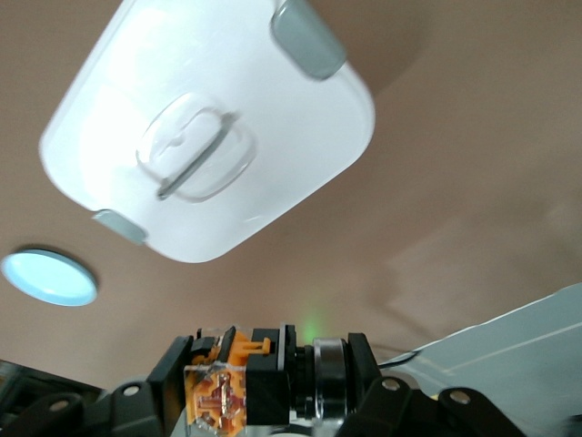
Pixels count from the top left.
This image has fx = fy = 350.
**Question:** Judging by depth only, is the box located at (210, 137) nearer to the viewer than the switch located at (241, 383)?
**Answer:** No

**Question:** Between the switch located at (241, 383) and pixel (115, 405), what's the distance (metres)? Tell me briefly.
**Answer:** Straight line: 0.044 m.

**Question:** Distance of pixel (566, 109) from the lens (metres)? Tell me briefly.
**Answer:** About 0.460 m.

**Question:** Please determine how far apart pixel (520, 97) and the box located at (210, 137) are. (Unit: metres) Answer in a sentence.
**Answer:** My estimate is 0.399 m.

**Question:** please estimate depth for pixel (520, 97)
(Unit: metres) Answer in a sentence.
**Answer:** It's about 0.453 m away.

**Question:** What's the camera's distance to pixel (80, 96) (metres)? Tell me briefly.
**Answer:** About 0.323 m.

